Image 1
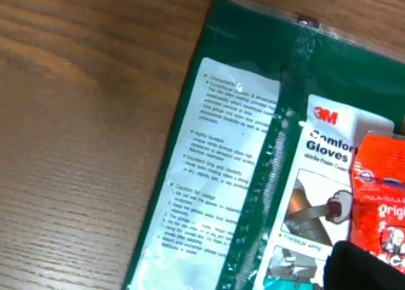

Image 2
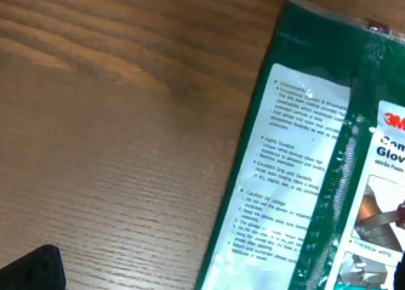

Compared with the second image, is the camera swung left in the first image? no
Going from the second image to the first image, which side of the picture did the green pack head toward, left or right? left
